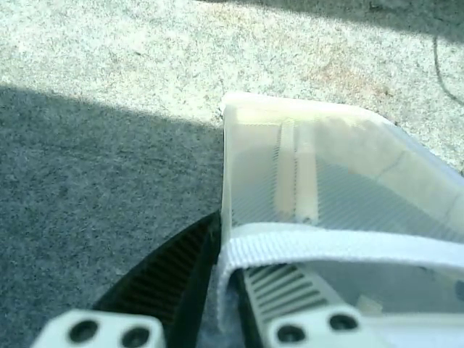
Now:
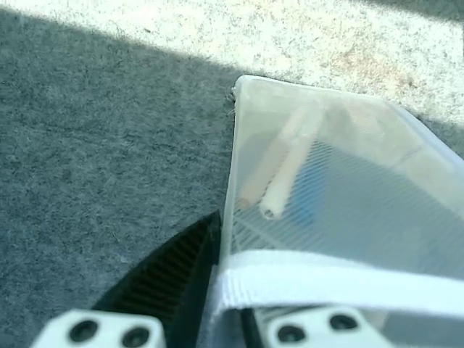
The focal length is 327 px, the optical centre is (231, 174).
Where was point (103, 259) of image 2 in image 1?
[99, 273]
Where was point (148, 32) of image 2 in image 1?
[139, 55]
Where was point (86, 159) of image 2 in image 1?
[82, 175]
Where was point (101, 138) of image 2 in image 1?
[96, 155]
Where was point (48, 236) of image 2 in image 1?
[45, 252]
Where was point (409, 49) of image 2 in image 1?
[384, 61]
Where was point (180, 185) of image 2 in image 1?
[172, 197]
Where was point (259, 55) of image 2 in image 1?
[242, 72]
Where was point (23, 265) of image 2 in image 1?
[22, 282]
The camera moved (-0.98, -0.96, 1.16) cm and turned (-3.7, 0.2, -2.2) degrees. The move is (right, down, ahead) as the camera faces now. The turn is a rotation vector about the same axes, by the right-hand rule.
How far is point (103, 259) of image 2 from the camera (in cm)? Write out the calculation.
In image 1: (99, 273)
Lens distortion: small
Corrected for the turn = (99, 273) rotated by (3.7, -0.2, 2.2) degrees = (97, 245)
Disparity in y = 245 - 259 = -14 px
Pixels from centre = 245 - 174 = 71 px
Depth = (focal length * move down - pixels from centre * move ahead) / disparity = (327 * (-0.96) - 71 * 1.16) / (-14) = (-313.92 - 82.36) / (-14) = -396.28 / (-14) = 28.3 cm
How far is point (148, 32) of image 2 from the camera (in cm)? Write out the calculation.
In image 1: (139, 55)
Lens distortion: small
Corrected for the turn = (139, 55) rotated by (3.7, -0.2, 2.2) degrees = (140, 27)
Disparity in x = 140 - 148 = -8 px, too small to triangulate
Depth by eye: about 26.5 cm
